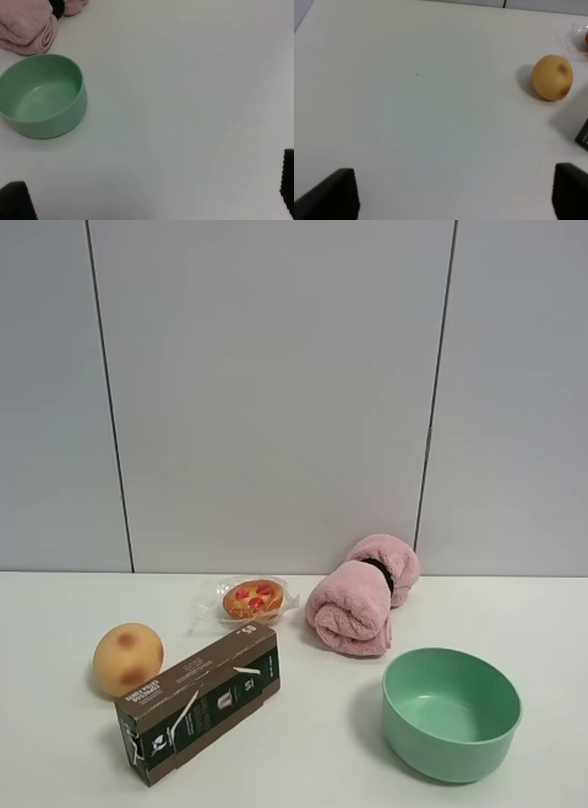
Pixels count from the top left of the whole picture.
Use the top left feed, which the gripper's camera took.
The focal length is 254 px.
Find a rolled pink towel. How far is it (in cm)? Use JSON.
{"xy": [30, 17], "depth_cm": 51.1}
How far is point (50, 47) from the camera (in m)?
0.566
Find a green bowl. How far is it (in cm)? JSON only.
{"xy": [41, 95], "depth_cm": 46.8}
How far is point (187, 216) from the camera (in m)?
0.340
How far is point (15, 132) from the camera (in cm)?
42.7
